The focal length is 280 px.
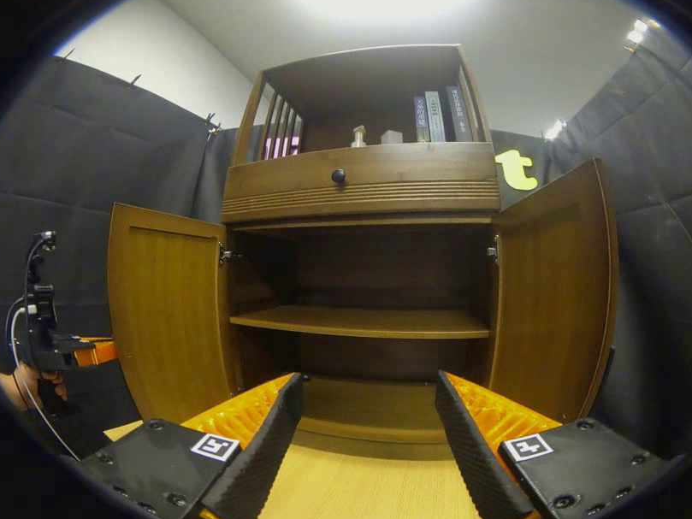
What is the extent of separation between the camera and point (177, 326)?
418 millimetres

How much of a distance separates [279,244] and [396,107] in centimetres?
64.3

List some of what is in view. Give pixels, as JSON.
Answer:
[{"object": "shoe cabinet", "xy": [370, 231]}]

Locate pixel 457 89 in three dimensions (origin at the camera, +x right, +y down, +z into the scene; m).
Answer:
(0.289, -0.532, 0.568)

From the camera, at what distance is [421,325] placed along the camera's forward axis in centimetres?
51.6

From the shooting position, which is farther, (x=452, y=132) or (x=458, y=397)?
(x=452, y=132)

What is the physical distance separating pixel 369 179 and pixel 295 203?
14.6 centimetres

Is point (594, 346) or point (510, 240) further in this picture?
point (510, 240)

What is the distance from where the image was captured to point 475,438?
0.240 feet

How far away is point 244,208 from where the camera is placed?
1.763ft

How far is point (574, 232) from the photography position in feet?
0.624

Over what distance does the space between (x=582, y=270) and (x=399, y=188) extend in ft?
1.093

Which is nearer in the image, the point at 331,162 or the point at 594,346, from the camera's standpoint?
the point at 594,346

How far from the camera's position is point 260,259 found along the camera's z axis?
718 millimetres

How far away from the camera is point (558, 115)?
1.005 metres

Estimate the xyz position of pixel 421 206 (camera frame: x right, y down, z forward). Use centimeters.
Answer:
(12.5, -10.1, 43.7)

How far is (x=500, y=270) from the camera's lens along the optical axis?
15.46 inches

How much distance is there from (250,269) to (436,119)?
0.647 meters
